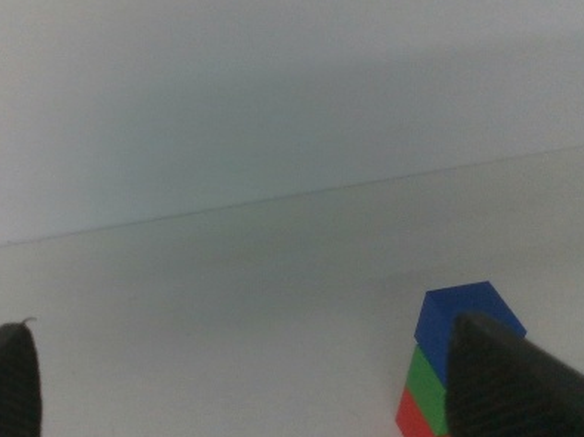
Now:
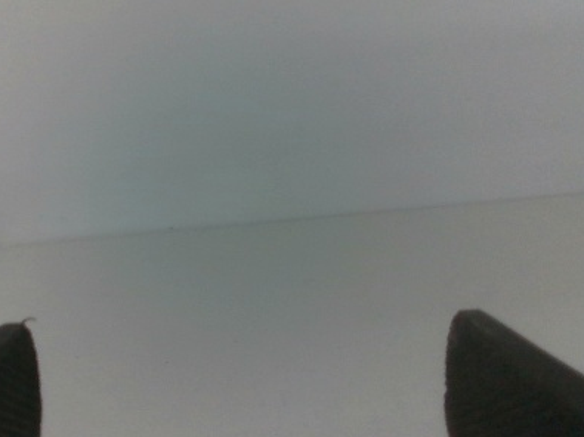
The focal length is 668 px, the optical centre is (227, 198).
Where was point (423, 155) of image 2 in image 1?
[233, 171]
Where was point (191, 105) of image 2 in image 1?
[24, 149]
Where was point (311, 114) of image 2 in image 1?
[135, 148]
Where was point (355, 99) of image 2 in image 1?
[173, 134]
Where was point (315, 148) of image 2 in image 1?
[141, 174]
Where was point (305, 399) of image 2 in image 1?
[137, 428]
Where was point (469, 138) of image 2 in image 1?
[270, 155]
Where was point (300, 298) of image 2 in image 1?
[133, 323]
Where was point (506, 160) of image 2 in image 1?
[299, 169]
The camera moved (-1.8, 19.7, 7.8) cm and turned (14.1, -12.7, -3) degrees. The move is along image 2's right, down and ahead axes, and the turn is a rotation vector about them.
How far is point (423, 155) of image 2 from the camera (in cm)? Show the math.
Same point in image 1: (233, 171)
Lens distortion: small
With the camera's turn undone = (233, 171) rotated by (-14.1, 12.7, 3) degrees = (383, 344)
Shift in y = 344 - 155 = 189 px
Pixels from centre = 344 - 198 = 146 px
Depth = (focal length · move down - pixels from centre · move ahead) / shift = (668 · 19.7 - 146 · 7.8) / 189 = (13159.6 - 1138.8) / 189 = 12020.8 / 189 = 63.6 cm
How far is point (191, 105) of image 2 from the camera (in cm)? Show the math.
Same point in image 1: (24, 149)
Lens distortion: small
With the camera's turn undone = (24, 149) rotated by (-14.1, 12.7, 3) degrees = (176, 307)
Shift in y = 307 - 105 = 202 px
Pixels from centre = 307 - 198 = 109 px
Depth = (focal length · move down - pixels from centre · move ahead) / shift = (668 · 19.7 - 109 · 7.8) / 202 = (13159.6 - 850.2) / 202 = 12309.4 / 202 = 60.9 cm
